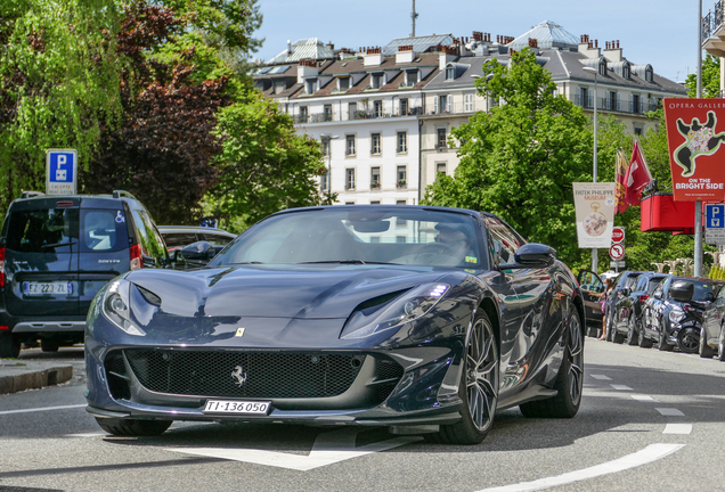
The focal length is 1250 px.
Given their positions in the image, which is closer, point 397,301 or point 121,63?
point 397,301

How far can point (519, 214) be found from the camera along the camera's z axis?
63750 millimetres

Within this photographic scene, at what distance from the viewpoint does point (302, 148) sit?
64625 mm

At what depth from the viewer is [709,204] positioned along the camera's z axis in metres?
30.9

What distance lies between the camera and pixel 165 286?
6703 millimetres

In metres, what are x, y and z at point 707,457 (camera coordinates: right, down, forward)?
(1.81, 1.11, 6.56)

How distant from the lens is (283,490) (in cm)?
523

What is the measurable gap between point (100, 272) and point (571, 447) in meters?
8.86

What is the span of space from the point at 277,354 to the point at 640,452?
2020 mm

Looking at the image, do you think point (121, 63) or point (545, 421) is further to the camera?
point (121, 63)

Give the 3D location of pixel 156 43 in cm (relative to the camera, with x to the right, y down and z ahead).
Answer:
(-596, -586, 3625)

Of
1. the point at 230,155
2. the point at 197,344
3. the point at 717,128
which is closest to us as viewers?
the point at 197,344

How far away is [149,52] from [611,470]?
116 feet

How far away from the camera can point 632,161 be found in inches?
1822

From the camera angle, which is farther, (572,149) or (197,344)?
(572,149)

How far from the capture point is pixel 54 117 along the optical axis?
23.2 m

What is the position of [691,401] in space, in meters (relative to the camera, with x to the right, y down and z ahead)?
(2.69, 1.27, 10.24)

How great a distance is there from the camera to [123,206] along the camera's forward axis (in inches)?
579

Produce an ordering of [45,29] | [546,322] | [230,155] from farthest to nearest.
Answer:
[230,155] > [45,29] > [546,322]

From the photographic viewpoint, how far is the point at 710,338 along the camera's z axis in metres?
21.2

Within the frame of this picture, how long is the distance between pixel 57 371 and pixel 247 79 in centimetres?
5702

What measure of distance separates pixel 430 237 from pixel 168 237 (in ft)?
56.3

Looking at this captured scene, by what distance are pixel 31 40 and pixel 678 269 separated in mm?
54137
